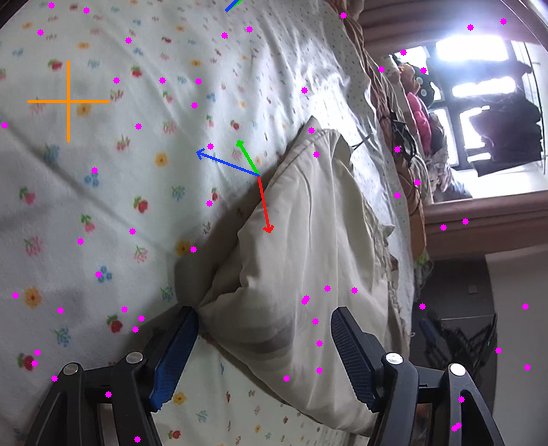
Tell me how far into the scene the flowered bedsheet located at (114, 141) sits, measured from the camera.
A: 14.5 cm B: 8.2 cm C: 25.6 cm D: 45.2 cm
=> B: 8.2 cm
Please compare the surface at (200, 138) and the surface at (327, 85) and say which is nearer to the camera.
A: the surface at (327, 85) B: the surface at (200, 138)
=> B: the surface at (200, 138)
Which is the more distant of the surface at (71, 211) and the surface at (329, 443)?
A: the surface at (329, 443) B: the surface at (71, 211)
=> A: the surface at (329, 443)
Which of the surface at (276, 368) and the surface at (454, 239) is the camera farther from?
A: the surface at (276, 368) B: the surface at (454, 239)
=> B: the surface at (454, 239)
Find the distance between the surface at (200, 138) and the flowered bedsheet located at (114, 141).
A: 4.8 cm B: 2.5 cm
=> A: 4.8 cm
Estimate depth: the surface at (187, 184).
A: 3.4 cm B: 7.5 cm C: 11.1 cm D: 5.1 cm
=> C: 11.1 cm
